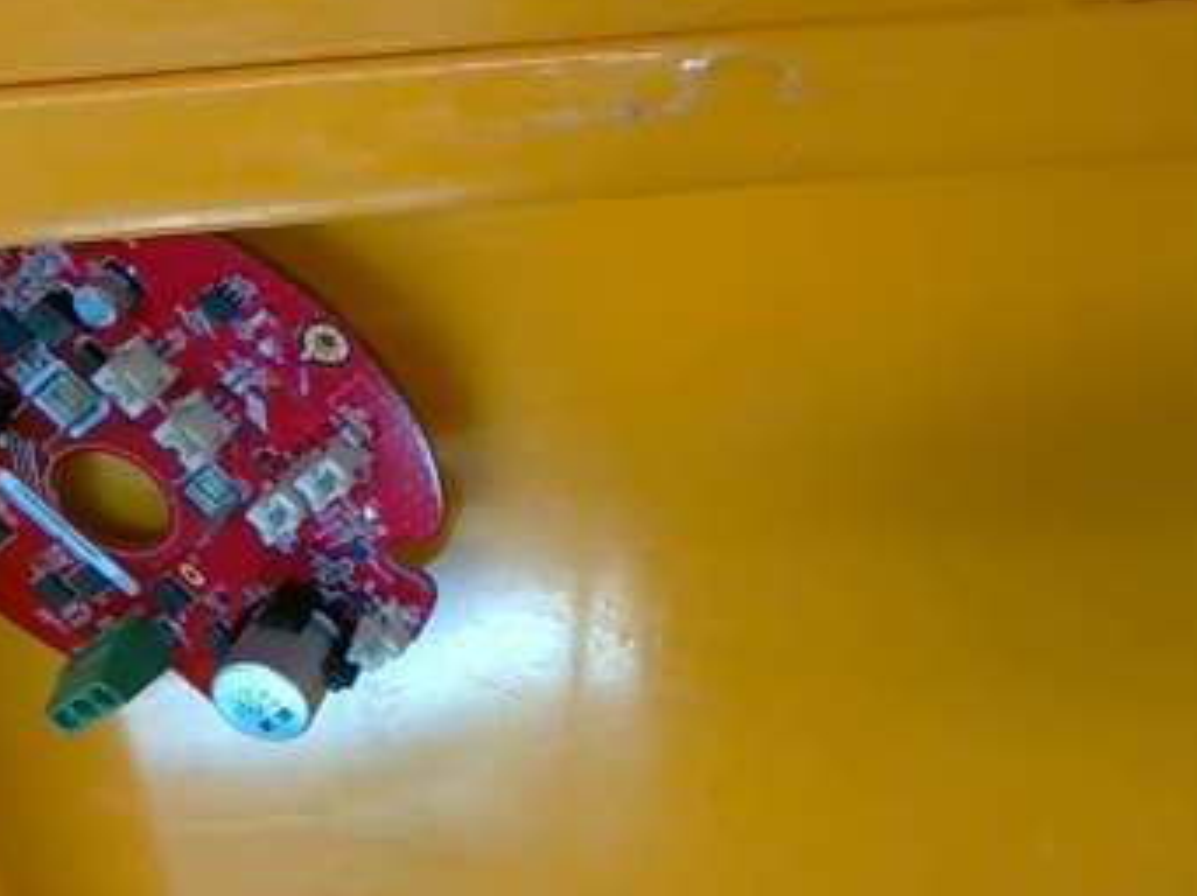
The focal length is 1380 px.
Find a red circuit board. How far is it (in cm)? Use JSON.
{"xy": [274, 379], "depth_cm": 19.3}
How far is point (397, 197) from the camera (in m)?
0.13
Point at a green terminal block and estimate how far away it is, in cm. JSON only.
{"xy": [117, 666], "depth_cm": 21.4}
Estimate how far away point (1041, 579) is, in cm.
22.5
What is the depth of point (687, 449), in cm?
21.5
